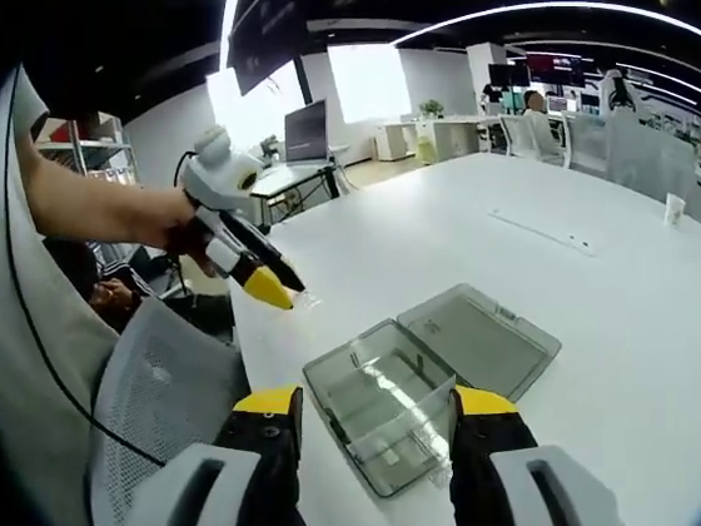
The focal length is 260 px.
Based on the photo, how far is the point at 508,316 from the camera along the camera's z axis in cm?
27.1

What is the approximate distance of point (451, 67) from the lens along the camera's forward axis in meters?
4.157

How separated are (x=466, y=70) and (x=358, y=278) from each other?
244.35 inches

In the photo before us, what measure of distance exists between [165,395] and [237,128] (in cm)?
427.0

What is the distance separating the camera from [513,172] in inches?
30.46

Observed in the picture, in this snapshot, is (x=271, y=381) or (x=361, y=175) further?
(x=361, y=175)

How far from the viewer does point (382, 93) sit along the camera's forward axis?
13.672ft

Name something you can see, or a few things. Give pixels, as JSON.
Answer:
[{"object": "clear box", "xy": [383, 406]}]

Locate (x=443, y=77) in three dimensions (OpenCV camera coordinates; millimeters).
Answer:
(1851, -3884, 4235)

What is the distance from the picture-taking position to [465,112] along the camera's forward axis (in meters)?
4.635

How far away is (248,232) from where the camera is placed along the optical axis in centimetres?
28.2

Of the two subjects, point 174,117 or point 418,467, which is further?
point 174,117

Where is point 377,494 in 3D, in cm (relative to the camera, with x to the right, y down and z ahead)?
(2.0, 20.2, 16.5)

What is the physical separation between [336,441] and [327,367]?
83mm

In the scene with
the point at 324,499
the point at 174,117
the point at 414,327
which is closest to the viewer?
the point at 324,499

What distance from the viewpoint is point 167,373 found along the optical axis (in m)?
0.235

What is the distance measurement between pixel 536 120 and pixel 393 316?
2.016 metres

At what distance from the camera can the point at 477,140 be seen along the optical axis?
3.634 metres
